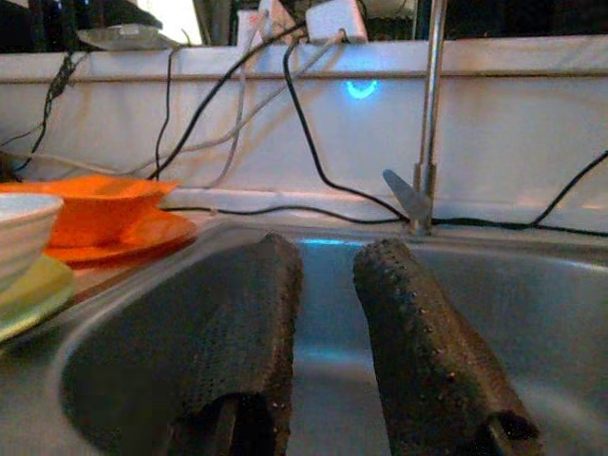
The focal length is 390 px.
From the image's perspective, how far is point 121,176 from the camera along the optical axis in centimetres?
60.0

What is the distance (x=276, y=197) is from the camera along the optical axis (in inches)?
21.95

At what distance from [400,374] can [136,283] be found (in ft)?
0.972

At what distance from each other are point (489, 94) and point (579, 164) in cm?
14.2

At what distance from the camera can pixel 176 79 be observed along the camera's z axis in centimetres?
54.9

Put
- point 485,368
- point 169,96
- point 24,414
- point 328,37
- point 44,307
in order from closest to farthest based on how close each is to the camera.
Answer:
point 485,368 < point 24,414 < point 44,307 < point 328,37 < point 169,96

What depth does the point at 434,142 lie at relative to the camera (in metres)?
0.454

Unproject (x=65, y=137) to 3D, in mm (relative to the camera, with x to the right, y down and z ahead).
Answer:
(-389, -134, 621)

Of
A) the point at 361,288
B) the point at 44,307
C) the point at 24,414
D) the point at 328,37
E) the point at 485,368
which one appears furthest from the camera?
the point at 328,37

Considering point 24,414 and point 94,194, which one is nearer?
point 24,414

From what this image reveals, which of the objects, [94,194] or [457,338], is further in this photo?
[94,194]

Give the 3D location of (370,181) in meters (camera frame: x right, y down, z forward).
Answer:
(0.093, -0.052, 0.525)

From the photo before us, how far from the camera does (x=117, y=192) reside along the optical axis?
487mm

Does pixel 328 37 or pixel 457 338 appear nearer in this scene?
pixel 457 338

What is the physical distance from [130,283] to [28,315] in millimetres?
118

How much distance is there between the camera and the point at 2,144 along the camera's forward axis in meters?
0.653

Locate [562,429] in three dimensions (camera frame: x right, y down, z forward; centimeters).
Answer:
(26.6, 21.6, 38.9)

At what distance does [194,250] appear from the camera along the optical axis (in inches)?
16.27

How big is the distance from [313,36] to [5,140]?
559 mm

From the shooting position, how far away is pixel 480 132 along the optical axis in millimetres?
487

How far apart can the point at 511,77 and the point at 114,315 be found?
1.628 ft

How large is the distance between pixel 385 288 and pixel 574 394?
0.442 m

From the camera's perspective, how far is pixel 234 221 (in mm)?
522
